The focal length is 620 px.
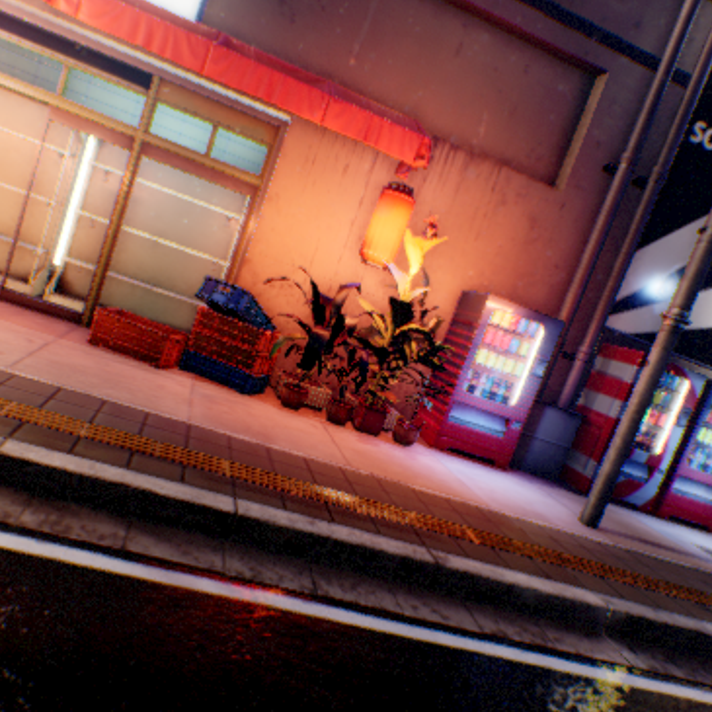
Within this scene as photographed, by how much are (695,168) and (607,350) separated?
8.92ft

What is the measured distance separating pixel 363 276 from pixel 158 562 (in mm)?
5647

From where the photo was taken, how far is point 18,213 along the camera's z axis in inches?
351

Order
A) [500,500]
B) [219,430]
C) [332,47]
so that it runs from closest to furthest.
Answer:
[219,430], [500,500], [332,47]

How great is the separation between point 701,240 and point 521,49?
3761mm

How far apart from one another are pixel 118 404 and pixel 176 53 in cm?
381

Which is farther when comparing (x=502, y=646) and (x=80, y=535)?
(x=502, y=646)

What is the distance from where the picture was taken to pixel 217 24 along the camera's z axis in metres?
7.70

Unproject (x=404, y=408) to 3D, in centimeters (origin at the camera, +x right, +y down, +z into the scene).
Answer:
(67, 76, 873)

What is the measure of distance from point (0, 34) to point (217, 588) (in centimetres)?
707

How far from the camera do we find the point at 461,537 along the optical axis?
478 cm

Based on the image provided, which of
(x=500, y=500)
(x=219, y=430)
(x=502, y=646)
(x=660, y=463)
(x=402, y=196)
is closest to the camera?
(x=502, y=646)

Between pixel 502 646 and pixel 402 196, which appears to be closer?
pixel 502 646

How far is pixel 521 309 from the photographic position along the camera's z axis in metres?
7.92

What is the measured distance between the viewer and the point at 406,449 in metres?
7.40

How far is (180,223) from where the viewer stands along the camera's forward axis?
9.45 meters

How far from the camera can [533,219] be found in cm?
873

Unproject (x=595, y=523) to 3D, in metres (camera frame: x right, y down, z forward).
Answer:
(2.59, 1.84, 6.79)

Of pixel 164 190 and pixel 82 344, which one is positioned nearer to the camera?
pixel 82 344

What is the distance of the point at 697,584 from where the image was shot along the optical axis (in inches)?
236

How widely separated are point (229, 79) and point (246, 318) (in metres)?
2.51

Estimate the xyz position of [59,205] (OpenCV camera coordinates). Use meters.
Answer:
(-4.33, -2.16, 9.03)

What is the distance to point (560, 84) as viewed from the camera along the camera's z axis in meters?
8.80
